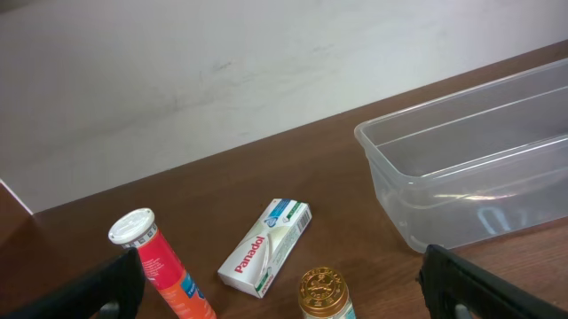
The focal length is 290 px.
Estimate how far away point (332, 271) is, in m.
0.224
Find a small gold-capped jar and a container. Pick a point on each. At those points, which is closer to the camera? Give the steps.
Small gold-capped jar: at (324, 299), depth ~ 20.7 cm
Container: at (466, 151), depth ~ 35.6 cm
Depths: 20.7 < 35.6
Answer: small gold-capped jar
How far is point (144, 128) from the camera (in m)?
0.580
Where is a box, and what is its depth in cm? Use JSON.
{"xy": [249, 269], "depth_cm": 28.7}
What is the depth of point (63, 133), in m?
0.562
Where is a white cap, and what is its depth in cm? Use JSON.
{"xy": [130, 226], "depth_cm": 20.2}
